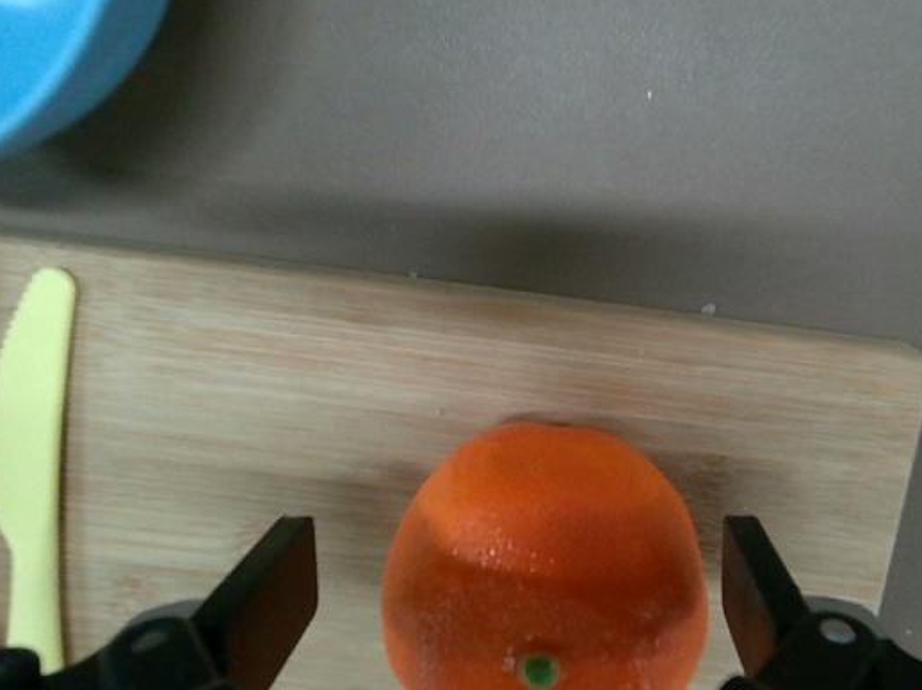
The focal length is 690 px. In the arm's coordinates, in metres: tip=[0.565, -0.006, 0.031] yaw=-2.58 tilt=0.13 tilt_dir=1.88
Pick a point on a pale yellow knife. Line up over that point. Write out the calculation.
Pale yellow knife: at (34, 459)
Where the gripper would land: (521, 531)
Offset right in the picture ~ -0.137 m
Offset up in the picture ~ 0.008 m
Picture right, in the arm's axes = (cos(yaw), sin(yaw)) = (cos(-2.58), sin(-2.58)) = (-0.846, -0.533)
Picture up, in the arm's axes = (-sin(yaw), cos(yaw)) = (0.533, -0.846)
Move = offset right * picture right + offset up * picture up = -0.137 * (-0.846, -0.533) + 0.008 * (0.533, -0.846) = (0.120, 0.066) m
Goal = tip + move = (0.565, -0.006) + (0.120, 0.066) = (0.685, 0.060) m
Distance to move = sqrt(0.120**2 + 0.066**2) = 0.137 m
Already lined up (within 0.02 m)? 0.137 >= 0.02, so no
